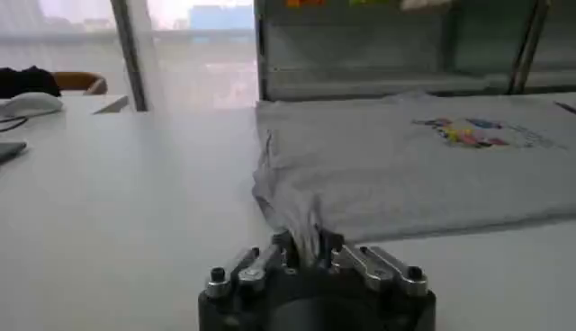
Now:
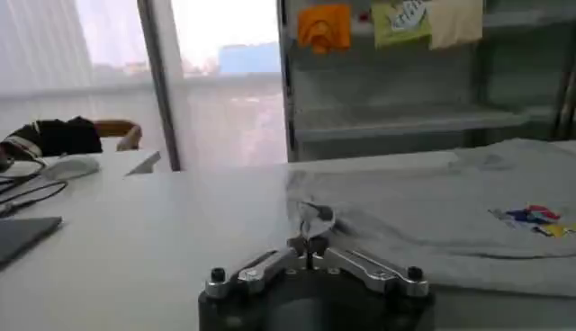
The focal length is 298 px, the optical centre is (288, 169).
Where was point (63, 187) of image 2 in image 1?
[23, 122]
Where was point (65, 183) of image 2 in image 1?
[24, 118]
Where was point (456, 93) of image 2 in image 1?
[425, 59]
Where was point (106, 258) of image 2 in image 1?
[76, 176]
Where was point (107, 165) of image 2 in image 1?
[70, 107]
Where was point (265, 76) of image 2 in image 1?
[237, 34]
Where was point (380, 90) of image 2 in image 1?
[353, 51]
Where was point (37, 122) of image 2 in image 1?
out of view
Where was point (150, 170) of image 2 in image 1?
[118, 111]
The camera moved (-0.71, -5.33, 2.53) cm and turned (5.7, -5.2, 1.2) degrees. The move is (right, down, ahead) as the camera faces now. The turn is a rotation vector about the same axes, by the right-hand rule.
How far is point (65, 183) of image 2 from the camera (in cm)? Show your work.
In image 1: (24, 118)
Lens distortion: small
Corrected for the turn = (24, 118) rotated by (-5.7, 5.2, -1.2) degrees = (71, 155)
Disparity in y = 155 - 183 = -28 px
Pixels from centre = 155 - 169 = -14 px
Depth = (focal length × move down - pixels from centre × move ahead) / disparity = (298 × (-5.33) - (-14) × 2.53) / (-28) = (-1588.34 - (-35.42)) / (-28) = -1552.92 / (-28) = 55.5 cm
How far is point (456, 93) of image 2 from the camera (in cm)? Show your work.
In image 1: (425, 59)
Lens distortion: small
Corrected for the turn = (425, 59) rotated by (-5.7, 5.2, -1.2) degrees = (452, 84)
Disparity in y = 84 - 93 = -9 px, too small to triangulate
Estimated depth ≈ 145.7 cm
